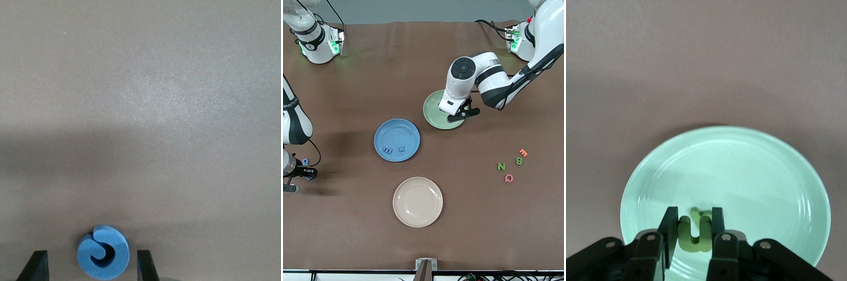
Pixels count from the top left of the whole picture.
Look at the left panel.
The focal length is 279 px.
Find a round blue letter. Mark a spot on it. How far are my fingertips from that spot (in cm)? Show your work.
Where the fingertips would meet: pixel (91, 264), depth ≈ 16.4 cm
Round blue letter: pixel (101, 252), depth ≈ 16.8 cm
Ahead = object depth − fingertip depth = 16.8 − 16.4 = 0.4 cm
Right of the fingertips ≈ 0.6 cm
Down from the fingertips ≈ -0.5 cm
Distance = √(ahead² + right² + down²) = √(0.4² + 0.6² + (-0.5)²) = 0.9 cm
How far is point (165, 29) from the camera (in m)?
0.16
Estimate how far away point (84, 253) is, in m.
0.17
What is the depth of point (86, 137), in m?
0.17
